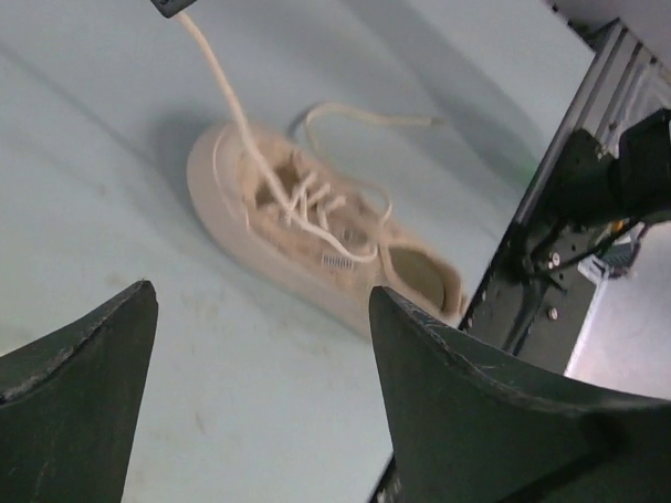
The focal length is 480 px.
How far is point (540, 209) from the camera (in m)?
0.507
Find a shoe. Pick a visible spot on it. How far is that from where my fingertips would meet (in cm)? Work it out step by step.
Where the fingertips would meet: pixel (258, 295), depth ~ 14.9 cm
Shoe: pixel (329, 264), depth ~ 35.5 cm
Forward = object depth - fingertip depth = 35.5 - 14.9 = 20.6 cm
Right of the fingertips ~ 5.0 cm
Down from the fingertips ~ 0.2 cm
Distance = sqrt(forward**2 + right**2 + down**2) = sqrt(20.6**2 + 5.0**2 + 0.2**2) = 21.2 cm
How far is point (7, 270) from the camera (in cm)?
33.3
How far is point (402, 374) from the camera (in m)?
0.114
